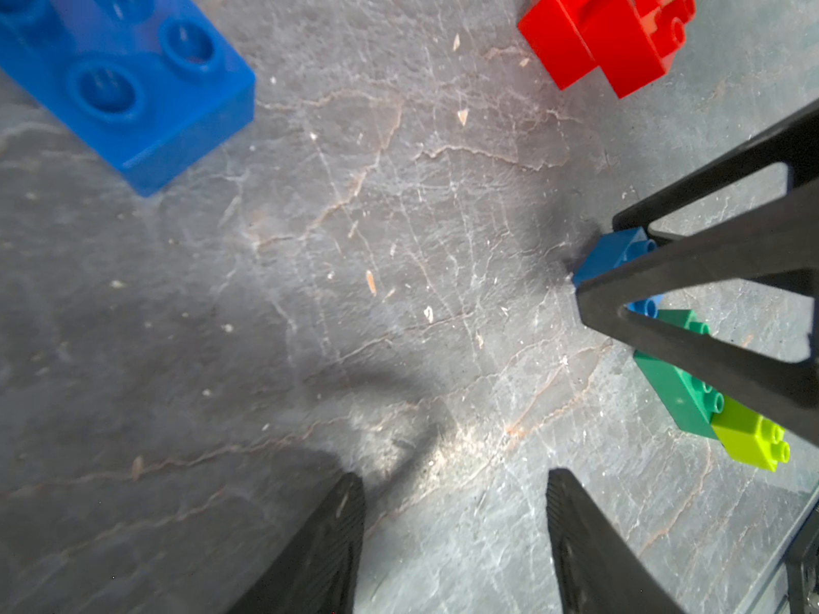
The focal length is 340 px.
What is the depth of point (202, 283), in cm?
8.2
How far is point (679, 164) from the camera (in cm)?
20.7
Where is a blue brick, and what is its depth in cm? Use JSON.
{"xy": [621, 246], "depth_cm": 14.4}
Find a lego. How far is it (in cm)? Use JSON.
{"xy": [625, 37], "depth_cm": 12.3}
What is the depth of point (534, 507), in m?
0.14
